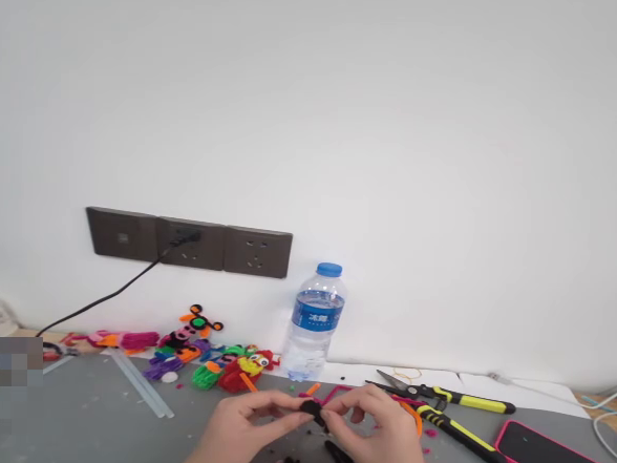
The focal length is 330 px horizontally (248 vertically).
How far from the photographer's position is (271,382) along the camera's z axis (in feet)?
1.422

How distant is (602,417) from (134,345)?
0.698 meters

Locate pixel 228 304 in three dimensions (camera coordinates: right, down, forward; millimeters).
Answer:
(-119, 146, 473)

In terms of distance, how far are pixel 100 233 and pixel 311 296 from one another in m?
0.288

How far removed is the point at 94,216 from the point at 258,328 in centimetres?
29.2

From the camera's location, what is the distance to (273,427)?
264 millimetres

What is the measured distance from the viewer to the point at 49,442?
12.00 inches

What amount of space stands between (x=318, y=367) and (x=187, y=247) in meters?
0.280

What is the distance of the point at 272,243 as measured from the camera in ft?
1.377

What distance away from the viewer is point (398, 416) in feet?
0.815

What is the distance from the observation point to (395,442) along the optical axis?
0.762 ft

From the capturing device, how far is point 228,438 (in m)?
0.253

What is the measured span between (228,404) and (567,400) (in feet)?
1.686

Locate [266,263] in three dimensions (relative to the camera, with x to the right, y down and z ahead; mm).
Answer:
(-54, 59, 428)

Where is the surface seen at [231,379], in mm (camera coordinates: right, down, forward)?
(-100, 251, 387)

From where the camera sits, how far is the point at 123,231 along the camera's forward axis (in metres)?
0.434

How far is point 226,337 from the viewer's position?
1.612ft
